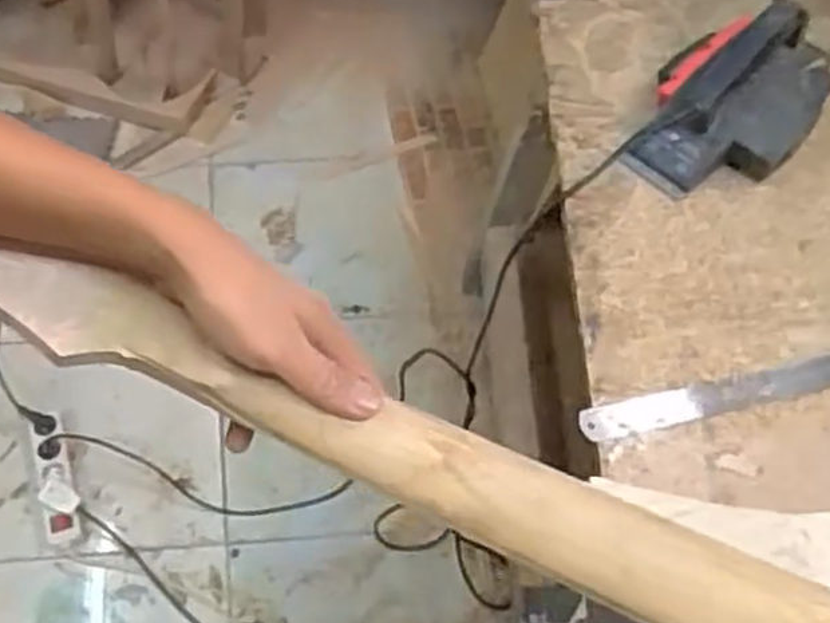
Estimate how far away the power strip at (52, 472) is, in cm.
149.8
